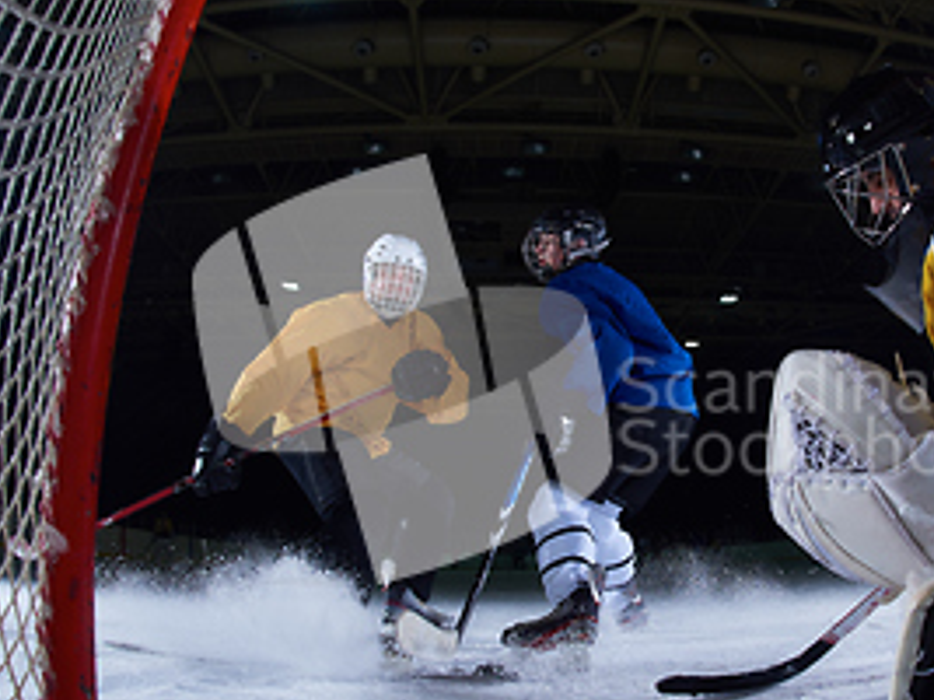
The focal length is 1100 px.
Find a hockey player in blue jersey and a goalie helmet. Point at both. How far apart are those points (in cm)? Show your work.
Hockey player in blue jersey: pixel (631, 425), depth ≈ 386.2 cm
Goalie helmet: pixel (893, 148), depth ≈ 179.1 cm
Offset in the image plane ≈ 67.9 cm
Depth offset = 386.2 − 179.1 = 207.1 cm
Distance = √(offset in the image plane² + depth offset²) = √(67.9² + 207.1²) = 217.9 cm
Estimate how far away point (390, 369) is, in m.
3.711
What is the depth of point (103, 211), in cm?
157.0
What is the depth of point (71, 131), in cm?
173.7
